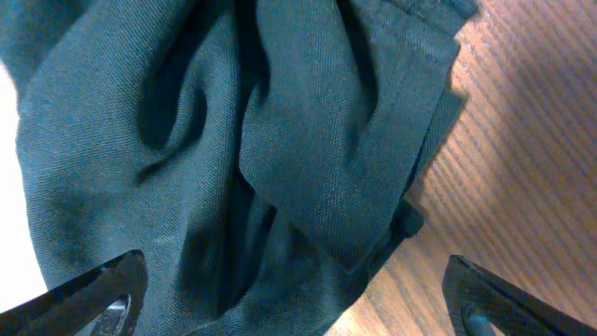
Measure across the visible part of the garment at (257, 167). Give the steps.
Actual size: about 14.3 cm
Edges: (21, 167), (422, 167)
Size in the image = 422 - 21 = 401 px
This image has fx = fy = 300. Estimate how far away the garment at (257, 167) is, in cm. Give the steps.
Distance = focal length * actual size / size in the image = 300 * 14.3 / 401 = 10.7 cm
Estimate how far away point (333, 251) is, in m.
0.10
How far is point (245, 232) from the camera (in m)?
0.12
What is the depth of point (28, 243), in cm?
15.7
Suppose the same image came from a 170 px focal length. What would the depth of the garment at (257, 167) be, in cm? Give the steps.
Distance = focal length * actual size / size in the image = 170 * 14.3 / 401 = 6.1 cm
